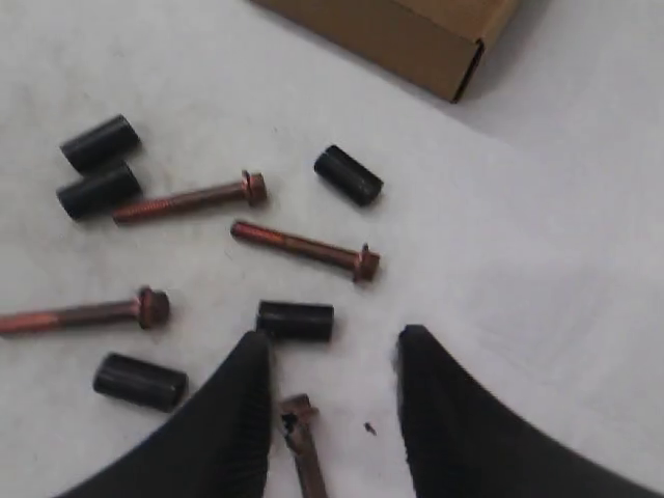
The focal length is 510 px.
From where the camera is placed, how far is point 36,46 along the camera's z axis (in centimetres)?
27.0

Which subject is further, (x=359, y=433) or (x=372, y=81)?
(x=372, y=81)

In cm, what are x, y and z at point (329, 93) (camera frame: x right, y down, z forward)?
(-0.3, -7.2, 27.6)

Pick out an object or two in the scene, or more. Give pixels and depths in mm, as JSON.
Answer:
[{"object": "sleeve", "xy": [296, 321], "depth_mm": 218}]

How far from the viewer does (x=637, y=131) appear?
0.28 meters

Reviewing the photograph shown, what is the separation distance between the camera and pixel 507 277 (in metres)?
0.25

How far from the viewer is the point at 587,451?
224mm

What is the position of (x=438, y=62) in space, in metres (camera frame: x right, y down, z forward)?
(0.053, -0.085, 0.262)

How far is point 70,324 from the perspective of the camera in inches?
8.48

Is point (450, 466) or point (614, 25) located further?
point (614, 25)

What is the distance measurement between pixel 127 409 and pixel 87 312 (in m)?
0.04

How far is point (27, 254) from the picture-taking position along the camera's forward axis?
0.755ft

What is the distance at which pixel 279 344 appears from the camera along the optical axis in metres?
0.23

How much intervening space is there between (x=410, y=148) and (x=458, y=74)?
1.75 inches

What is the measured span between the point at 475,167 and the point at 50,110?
219 mm

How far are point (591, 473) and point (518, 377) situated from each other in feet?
0.58

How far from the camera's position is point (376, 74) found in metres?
0.28

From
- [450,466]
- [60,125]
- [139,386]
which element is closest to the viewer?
[450,466]
